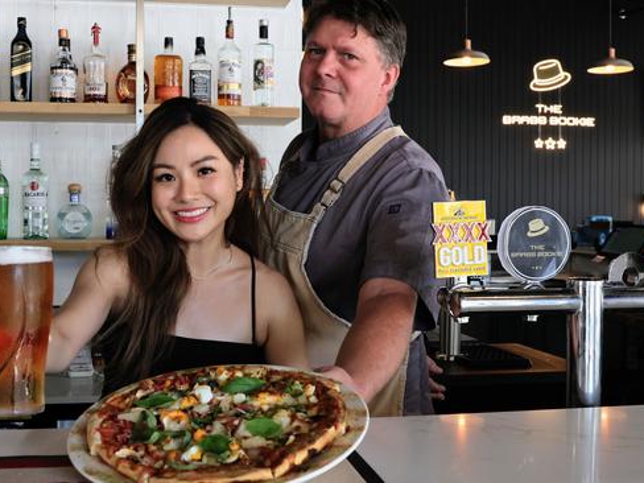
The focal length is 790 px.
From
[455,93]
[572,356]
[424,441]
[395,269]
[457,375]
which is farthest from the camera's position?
[455,93]

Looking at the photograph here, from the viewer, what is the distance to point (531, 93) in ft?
29.7

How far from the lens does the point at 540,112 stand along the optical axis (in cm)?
913

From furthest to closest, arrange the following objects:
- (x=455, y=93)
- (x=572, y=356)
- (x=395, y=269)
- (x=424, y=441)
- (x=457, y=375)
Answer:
(x=455, y=93) > (x=457, y=375) > (x=395, y=269) > (x=572, y=356) > (x=424, y=441)

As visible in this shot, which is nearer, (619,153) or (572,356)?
(572,356)

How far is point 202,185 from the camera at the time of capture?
1.46m

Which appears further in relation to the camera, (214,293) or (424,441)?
(214,293)

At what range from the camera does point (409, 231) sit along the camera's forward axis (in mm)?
1537

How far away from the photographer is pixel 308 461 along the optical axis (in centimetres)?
85

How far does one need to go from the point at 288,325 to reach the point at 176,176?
15.1 inches

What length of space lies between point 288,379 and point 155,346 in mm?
498

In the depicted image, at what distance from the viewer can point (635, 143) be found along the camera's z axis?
9560 millimetres

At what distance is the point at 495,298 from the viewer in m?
1.16

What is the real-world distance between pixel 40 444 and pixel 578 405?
2.69 feet

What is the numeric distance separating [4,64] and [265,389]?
7.43ft

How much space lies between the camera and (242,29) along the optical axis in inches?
119

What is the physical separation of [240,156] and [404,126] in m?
7.31

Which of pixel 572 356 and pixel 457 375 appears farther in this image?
pixel 457 375

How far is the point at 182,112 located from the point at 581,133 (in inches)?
337

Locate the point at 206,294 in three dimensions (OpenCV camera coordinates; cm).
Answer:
(-23, 11, 159)

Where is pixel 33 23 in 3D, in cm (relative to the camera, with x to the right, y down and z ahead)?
(-107, -81, 289)

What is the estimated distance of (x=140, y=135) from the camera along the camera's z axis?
151 centimetres

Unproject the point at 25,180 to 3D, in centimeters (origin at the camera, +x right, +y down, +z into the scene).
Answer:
(-108, -22, 283)
